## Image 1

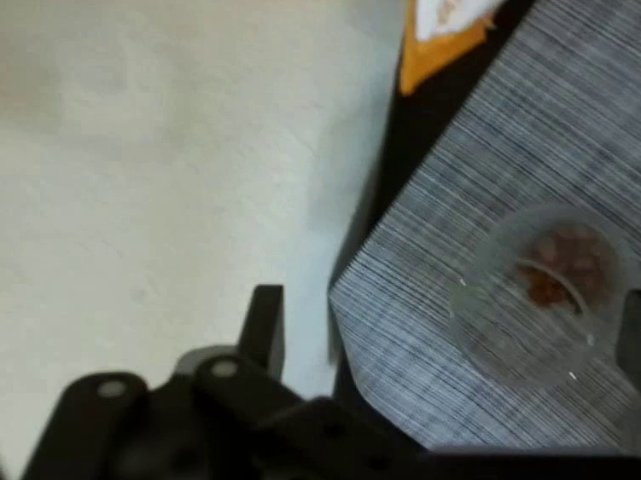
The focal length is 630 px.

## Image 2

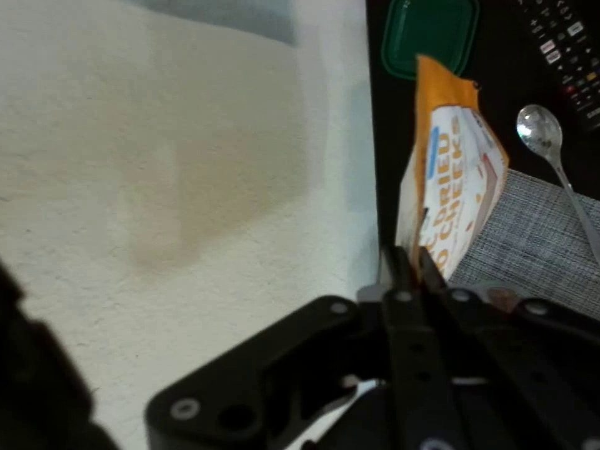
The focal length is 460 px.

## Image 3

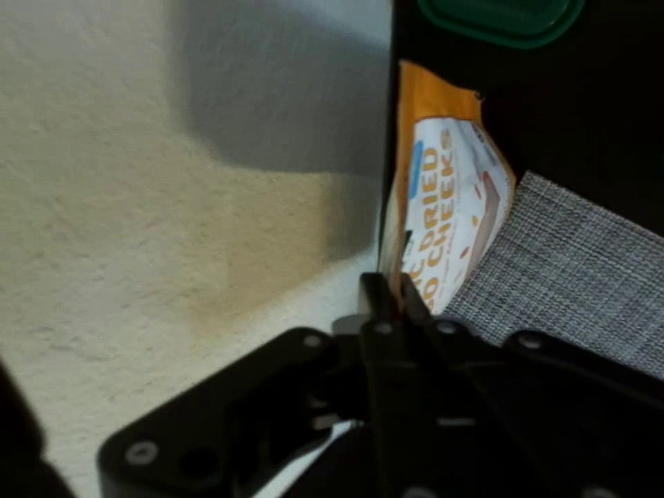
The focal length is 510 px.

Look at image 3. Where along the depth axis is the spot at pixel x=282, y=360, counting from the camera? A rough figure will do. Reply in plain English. Around 0.11 m.
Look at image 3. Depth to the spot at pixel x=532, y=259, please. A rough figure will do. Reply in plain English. Roughly 0.31 m from the viewpoint.
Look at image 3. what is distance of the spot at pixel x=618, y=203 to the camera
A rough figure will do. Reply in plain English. Its depth is about 0.28 m.
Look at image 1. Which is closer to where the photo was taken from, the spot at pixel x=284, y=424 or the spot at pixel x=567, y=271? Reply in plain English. It's the spot at pixel x=284, y=424.
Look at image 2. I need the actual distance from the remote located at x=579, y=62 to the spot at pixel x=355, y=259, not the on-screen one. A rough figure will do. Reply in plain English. Estimated: 0.28 m.
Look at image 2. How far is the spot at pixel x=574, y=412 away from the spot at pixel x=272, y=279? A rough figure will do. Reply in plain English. Estimated: 0.35 m.
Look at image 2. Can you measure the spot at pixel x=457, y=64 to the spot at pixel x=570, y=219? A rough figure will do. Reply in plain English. The distance is about 0.19 m.
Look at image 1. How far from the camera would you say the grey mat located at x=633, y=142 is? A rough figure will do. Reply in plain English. Somewhere near 0.34 m.
